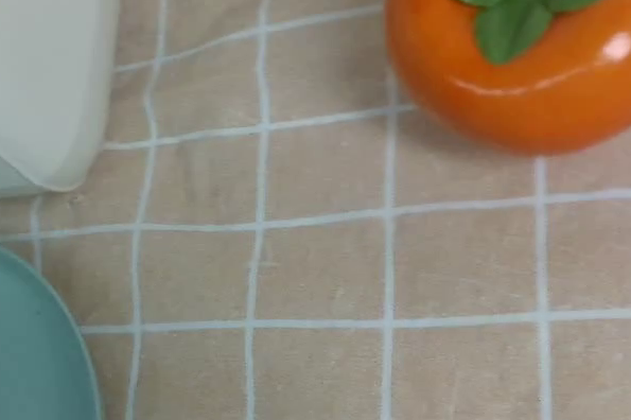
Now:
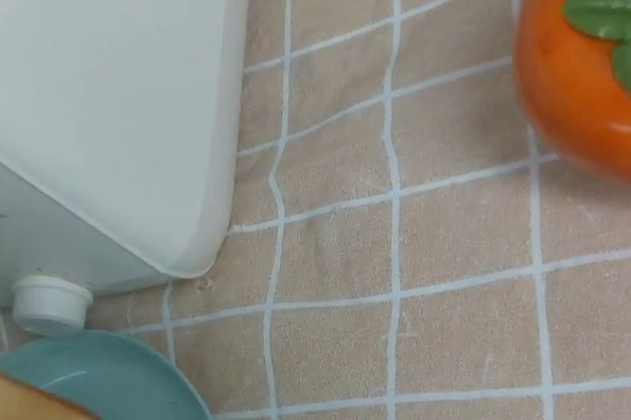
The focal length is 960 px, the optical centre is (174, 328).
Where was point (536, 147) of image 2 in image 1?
[395, 97]
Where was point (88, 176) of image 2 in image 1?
out of view
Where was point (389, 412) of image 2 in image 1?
[247, 335]
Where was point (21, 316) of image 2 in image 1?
out of view
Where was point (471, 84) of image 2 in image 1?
[343, 27]
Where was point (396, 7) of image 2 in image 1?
out of view
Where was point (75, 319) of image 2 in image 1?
out of view
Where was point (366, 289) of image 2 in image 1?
[232, 216]
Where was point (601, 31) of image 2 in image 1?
out of view
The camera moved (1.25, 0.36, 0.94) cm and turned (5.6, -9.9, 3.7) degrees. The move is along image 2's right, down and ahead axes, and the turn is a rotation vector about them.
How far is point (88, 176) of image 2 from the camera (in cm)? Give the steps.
In image 1: out of view, so can't triangulate
Depth by eye ≈ 30.7 cm
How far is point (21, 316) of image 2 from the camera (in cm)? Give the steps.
In image 1: out of view, so can't triangulate
Depth by eye ≈ 36.3 cm
